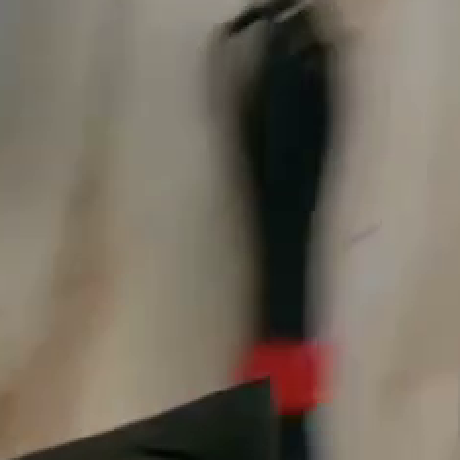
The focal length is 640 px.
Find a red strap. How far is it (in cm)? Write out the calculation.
Location: (286, 361)
Edges: (239, 377), (323, 377)
Apparent size = 323 - 239 = 84 px
Actual size ≈ 2.2 cm
Depth = focal length * actual size / apparent size = 640 * 2.2 / 84 = 16.8 cm
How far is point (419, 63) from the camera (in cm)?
17.5
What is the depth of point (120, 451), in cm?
6.4
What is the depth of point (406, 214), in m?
0.178
